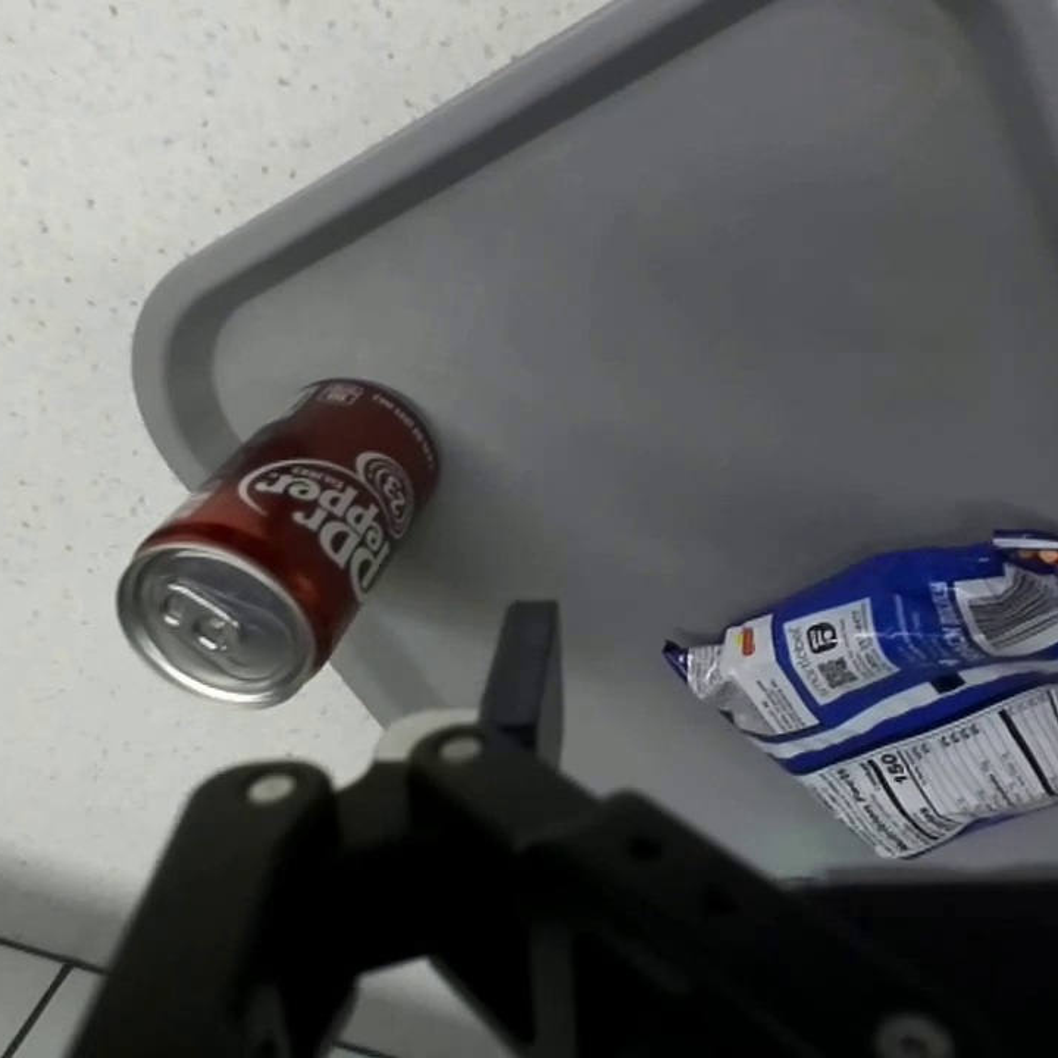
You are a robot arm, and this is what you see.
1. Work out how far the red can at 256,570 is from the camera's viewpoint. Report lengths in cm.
26.9 cm.
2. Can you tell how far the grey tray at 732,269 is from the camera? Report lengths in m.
0.312 m.
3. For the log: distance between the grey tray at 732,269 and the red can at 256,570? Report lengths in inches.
6.1 in.
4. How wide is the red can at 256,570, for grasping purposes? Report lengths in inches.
2.1 in.
